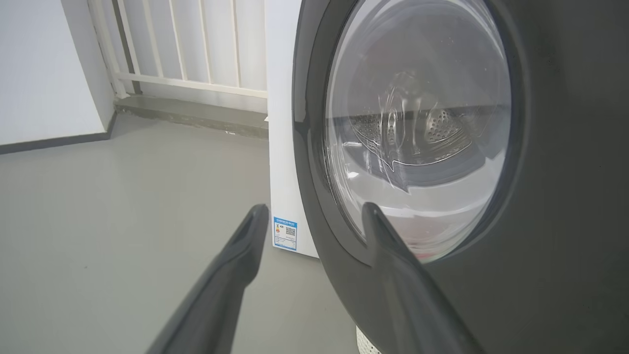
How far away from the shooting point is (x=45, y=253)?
0.640 m

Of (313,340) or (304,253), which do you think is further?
(304,253)

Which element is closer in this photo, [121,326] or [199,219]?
[121,326]

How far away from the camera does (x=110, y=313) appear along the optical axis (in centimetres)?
52.8

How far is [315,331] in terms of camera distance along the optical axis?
52.8cm

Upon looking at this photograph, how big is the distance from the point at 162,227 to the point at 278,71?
2.101ft

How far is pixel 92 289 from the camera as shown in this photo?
0.572 metres

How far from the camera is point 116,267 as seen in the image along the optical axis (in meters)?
0.632

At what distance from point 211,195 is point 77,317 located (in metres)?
0.485

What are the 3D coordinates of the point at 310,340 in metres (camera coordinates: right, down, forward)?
(-0.004, 0.367, 0.512)

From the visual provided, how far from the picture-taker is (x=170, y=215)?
81.3 centimetres

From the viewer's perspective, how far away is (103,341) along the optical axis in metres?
0.476

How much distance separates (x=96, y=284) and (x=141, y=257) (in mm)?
114

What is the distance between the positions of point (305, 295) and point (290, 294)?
1.51 inches

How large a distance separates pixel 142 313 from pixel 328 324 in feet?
1.398

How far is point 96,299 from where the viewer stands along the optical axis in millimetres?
553

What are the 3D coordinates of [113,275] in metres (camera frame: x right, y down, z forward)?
(-0.518, 0.275, 0.609)

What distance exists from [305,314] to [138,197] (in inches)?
29.09

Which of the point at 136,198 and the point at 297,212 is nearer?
the point at 297,212

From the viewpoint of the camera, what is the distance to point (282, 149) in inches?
20.78

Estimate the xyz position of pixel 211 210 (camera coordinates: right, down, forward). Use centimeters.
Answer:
(-35.4, 14.2, 84.2)
